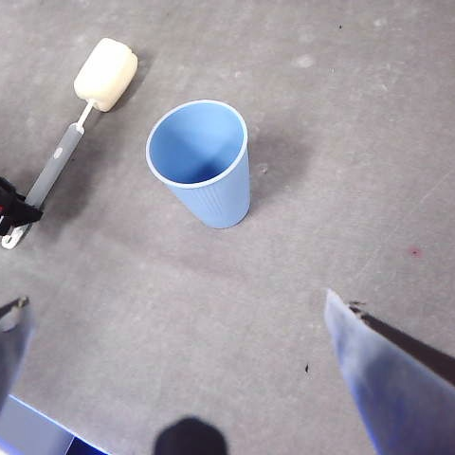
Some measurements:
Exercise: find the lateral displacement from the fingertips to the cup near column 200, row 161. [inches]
Maybe 0.7 inches to the right.
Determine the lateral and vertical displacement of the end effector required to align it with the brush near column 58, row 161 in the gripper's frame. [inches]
It's 5.8 inches to the left and 1.5 inches down.
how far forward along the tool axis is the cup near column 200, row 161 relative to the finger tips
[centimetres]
Close to 29.1 centimetres.
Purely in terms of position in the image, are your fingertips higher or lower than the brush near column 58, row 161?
The fingertips are lower in the image.
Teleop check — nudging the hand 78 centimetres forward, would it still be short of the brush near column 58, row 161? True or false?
False
